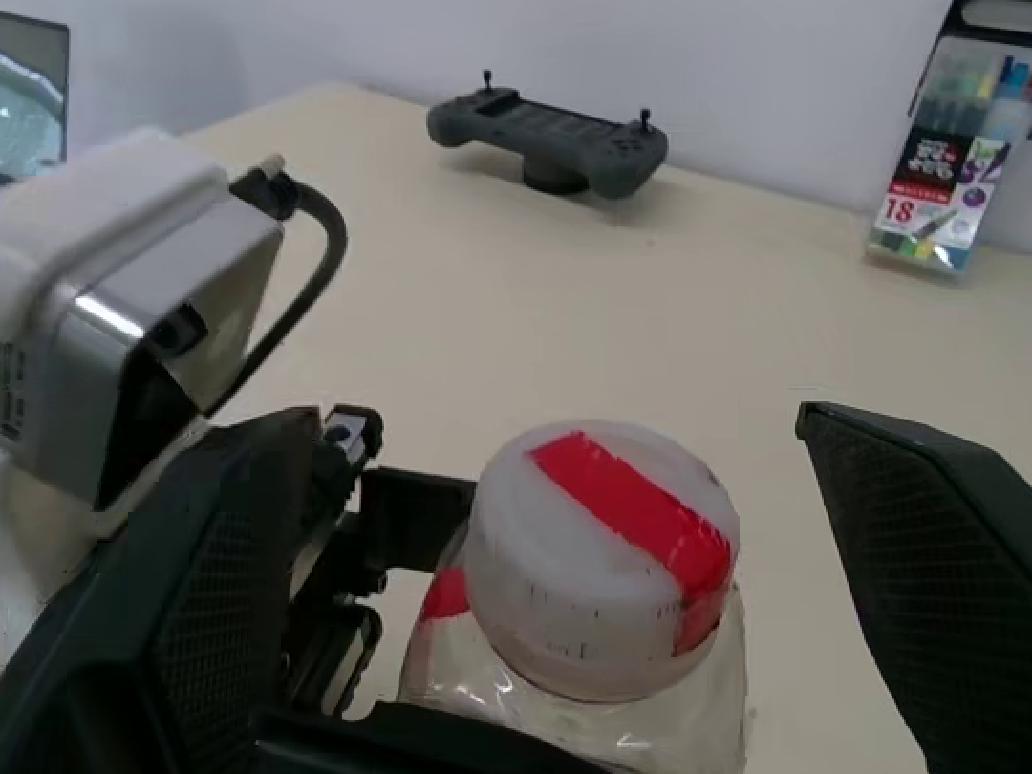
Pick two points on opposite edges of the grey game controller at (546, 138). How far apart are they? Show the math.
Actual size: about 7.4 cm
Opposite edges: (534, 188), (554, 107)
Apparent size = sqrt((554 - 534)^2 + (188 - 107)^2) = 83 px
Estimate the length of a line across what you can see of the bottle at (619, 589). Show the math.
Actual size: about 4.2 cm
Opposite edges: (560, 746), (675, 445)
Apparent size = sqrt((675 - 560)^2 + (746 - 445)^2) = 322 px
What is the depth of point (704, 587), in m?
0.091
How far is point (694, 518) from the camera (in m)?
0.096
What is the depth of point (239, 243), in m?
0.113
